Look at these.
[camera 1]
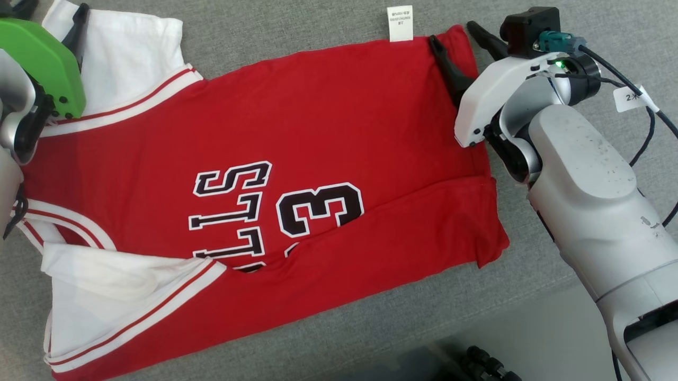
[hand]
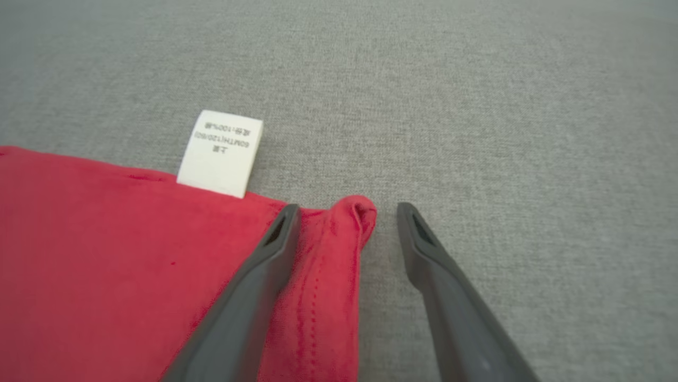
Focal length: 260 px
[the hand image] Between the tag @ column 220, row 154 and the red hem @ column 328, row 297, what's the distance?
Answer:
Around 2.7 inches, point to point.
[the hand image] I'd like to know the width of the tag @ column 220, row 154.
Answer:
roughly 1.0 inches
